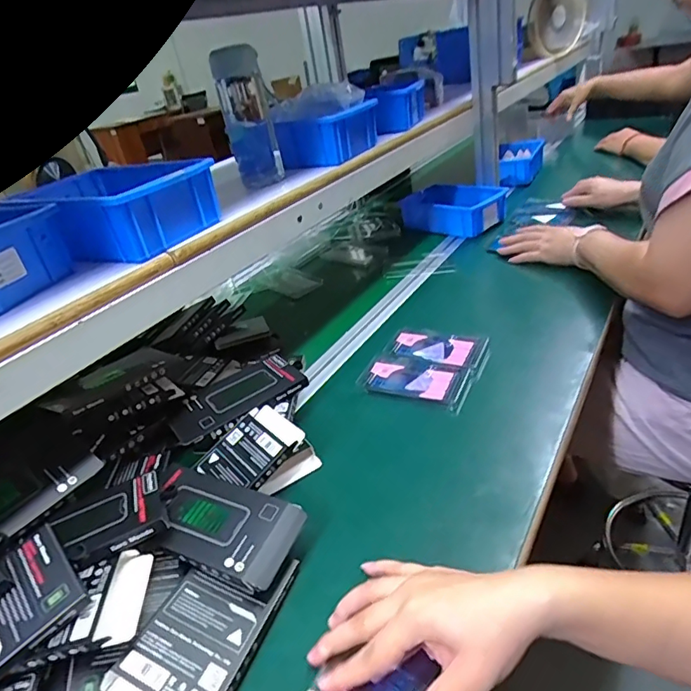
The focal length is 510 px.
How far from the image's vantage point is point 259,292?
0.918 m

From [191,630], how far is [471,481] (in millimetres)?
279

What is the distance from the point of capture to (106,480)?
49.4 centimetres

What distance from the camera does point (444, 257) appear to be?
3.022ft

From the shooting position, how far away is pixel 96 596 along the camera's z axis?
0.372m

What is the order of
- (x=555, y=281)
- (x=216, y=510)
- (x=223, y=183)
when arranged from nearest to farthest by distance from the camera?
(x=216, y=510)
(x=223, y=183)
(x=555, y=281)

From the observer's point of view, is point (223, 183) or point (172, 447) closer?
point (172, 447)

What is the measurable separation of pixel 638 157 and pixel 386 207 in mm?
642

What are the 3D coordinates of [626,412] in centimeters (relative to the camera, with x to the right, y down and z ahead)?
(40.6, 9.6, 73.3)

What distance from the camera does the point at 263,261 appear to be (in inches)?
40.51

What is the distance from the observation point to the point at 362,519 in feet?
1.526

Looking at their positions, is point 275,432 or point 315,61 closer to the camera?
point 275,432

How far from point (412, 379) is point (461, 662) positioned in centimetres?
35.5

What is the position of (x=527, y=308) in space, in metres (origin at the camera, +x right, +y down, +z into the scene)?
(0.282, -0.057, 0.786)

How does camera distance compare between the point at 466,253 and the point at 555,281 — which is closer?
the point at 555,281

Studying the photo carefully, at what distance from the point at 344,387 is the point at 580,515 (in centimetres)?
76.3

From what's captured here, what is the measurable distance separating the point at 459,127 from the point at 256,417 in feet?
2.993

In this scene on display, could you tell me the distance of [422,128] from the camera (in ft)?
2.729

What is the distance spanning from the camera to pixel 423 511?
472mm

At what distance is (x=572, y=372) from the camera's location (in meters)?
0.601

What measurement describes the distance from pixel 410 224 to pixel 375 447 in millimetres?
673

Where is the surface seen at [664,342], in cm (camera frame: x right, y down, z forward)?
(43.2, -0.4, 68.8)

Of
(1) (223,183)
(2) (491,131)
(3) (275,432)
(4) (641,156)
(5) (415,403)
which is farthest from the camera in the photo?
(4) (641,156)
